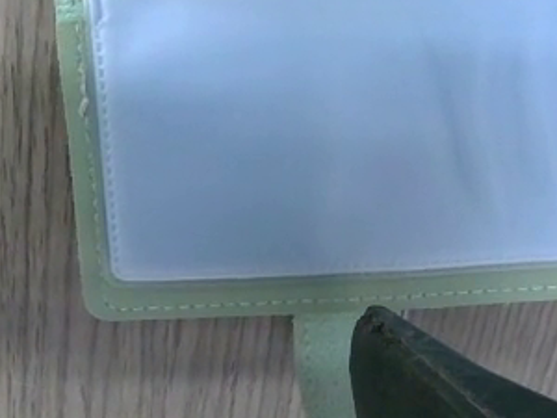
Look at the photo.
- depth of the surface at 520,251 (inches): 6.0
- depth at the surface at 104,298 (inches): 5.8
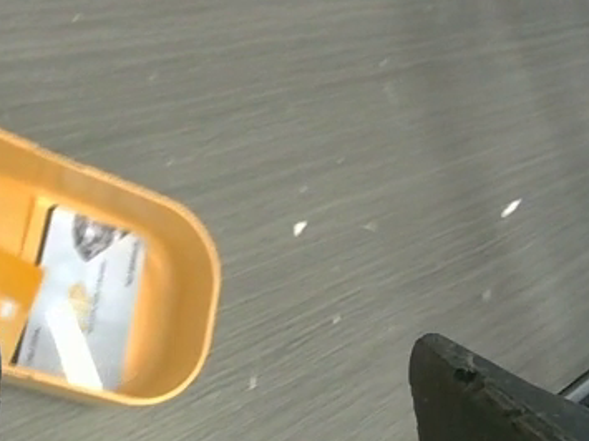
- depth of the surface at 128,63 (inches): 16.1
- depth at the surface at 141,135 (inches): 15.9
